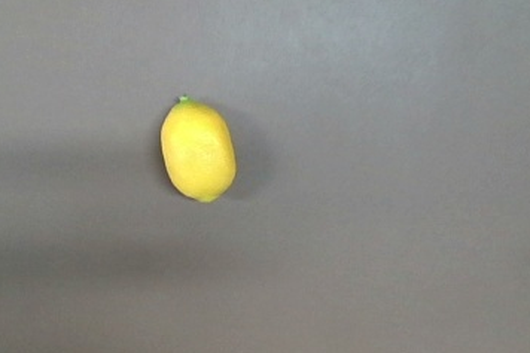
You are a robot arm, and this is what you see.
So how long's the lemon?
A: 3.8 centimeters B: 9.2 centimeters C: 5.9 centimeters
Answer: B
width of the lemon?
A: 5.7 centimeters B: 9.2 centimeters C: 15.0 centimeters
Answer: A
What's the depth to the lemon?
A: 139.3 centimeters B: 96.8 centimeters C: 46.7 centimeters D: 67.2 centimeters
Answer: C
